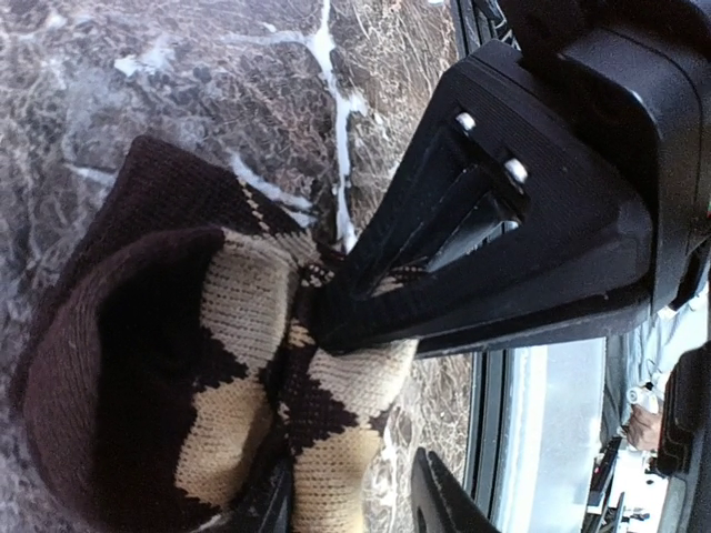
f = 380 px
range to the spot at pixel (x=387, y=322): 8.1 cm.
range to the spot at pixel (x=81, y=425): 6.2 cm.
range to the spot at pixel (x=183, y=412): 7.4 cm.
range to the spot at pixel (x=236, y=247): 8.5 cm.
range to the spot at pixel (x=377, y=340): 8.4 cm.
range to the spot at pixel (x=452, y=394): 17.0 cm.
